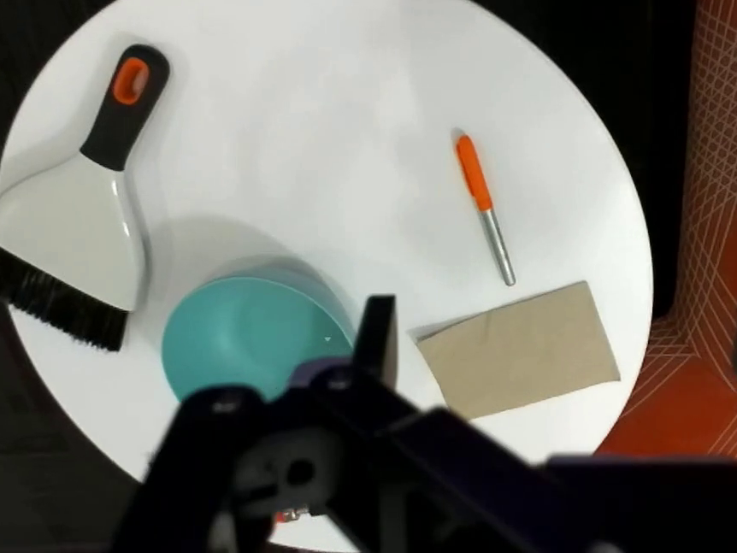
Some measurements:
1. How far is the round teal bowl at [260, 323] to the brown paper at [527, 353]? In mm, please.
Around 253 millimeters, point to point.
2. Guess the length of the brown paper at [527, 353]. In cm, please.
17 centimeters, roughly.
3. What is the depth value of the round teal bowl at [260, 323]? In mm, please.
Roughly 587 millimeters from the viewpoint.
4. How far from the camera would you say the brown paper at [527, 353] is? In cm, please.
About 60 centimeters.
